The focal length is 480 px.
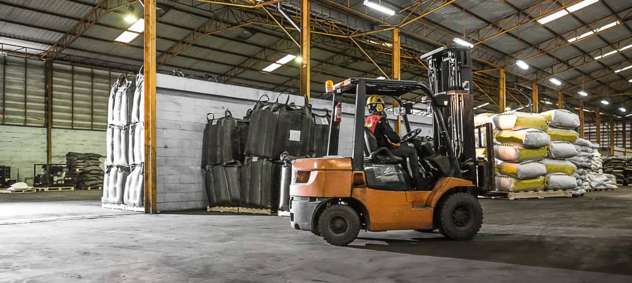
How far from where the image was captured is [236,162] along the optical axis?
9.61 m

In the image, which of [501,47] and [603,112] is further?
[603,112]

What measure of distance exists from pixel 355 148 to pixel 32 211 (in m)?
7.88

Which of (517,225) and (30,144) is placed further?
(30,144)

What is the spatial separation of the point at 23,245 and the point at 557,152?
11969 millimetres

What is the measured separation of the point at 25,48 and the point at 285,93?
15.2 meters

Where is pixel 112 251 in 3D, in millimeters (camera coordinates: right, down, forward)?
(-2187, 1183, 5113)

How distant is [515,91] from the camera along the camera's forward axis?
3195 cm

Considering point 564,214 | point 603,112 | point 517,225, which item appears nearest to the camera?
point 517,225

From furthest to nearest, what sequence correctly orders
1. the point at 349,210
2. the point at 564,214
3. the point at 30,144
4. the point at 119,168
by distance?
the point at 30,144 > the point at 119,168 > the point at 564,214 > the point at 349,210

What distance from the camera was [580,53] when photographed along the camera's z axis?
25.0 metres

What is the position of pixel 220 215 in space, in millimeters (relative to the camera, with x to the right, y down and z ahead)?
(-1816, 1397, 9039)

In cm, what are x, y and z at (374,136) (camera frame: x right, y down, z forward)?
(68, -6, 557)

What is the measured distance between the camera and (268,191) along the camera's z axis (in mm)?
9070

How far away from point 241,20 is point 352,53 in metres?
6.92

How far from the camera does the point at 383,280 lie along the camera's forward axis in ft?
12.1

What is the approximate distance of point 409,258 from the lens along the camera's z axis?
4625 millimetres

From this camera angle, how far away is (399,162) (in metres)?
5.64

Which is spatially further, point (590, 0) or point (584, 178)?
point (590, 0)

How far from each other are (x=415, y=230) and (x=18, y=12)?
17.6 m

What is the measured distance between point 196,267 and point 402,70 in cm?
2466

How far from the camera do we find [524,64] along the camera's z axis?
22828 millimetres

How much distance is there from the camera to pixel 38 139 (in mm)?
21156
